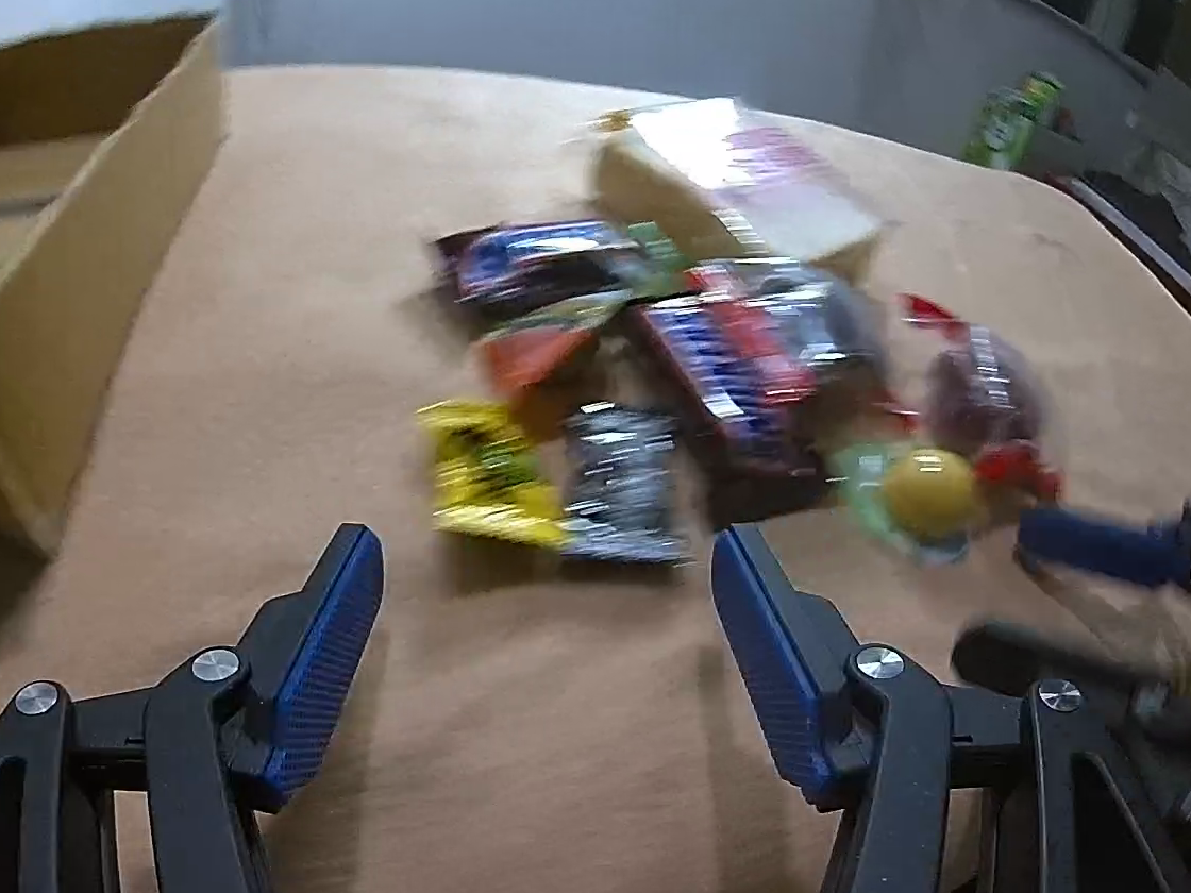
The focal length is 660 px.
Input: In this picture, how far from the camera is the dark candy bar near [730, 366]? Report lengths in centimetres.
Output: 17.0 cm.
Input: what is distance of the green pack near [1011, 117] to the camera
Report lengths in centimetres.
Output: 78.1 cm.
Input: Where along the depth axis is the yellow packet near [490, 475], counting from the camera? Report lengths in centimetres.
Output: 15.1 cm.
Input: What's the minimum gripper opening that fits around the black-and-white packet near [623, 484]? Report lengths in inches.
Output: 1.0 in.
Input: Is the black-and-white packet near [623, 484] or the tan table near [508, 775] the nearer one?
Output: The tan table.
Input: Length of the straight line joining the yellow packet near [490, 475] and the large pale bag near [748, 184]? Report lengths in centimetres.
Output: 15.6 cm.
